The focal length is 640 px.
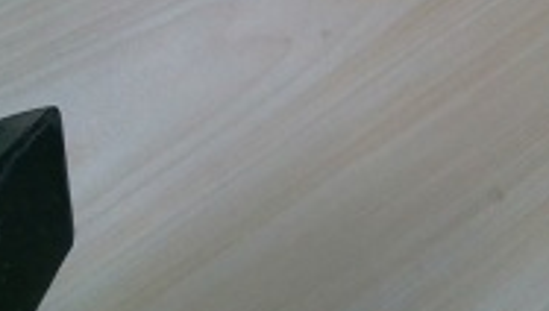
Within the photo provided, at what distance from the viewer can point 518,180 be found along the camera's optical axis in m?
0.231

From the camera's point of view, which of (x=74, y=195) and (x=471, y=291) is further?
(x=471, y=291)

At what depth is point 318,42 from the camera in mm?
220

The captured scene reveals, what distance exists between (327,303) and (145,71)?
0.095 meters

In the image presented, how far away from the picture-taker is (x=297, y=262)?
208 millimetres

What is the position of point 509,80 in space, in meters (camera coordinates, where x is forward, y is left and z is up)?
(0.236, -0.088, 0.028)

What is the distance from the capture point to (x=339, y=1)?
8.81 inches

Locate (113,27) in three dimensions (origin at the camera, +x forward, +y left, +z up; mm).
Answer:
(204, 53, 42)

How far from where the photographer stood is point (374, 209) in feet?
0.711

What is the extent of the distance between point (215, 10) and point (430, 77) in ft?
0.264

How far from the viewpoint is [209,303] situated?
0.656ft

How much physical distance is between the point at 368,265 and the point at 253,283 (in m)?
0.039

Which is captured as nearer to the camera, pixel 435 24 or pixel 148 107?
pixel 148 107

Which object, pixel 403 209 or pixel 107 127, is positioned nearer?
pixel 107 127

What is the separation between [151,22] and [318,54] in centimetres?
5.8

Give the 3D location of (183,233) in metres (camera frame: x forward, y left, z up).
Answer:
(0.201, 0.028, -0.024)

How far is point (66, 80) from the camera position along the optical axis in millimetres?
198

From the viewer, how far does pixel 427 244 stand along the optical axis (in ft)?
0.720

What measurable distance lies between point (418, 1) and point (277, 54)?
0.194 feet

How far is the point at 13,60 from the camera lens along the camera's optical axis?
195 mm

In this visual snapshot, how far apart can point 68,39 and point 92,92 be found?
0.062ft
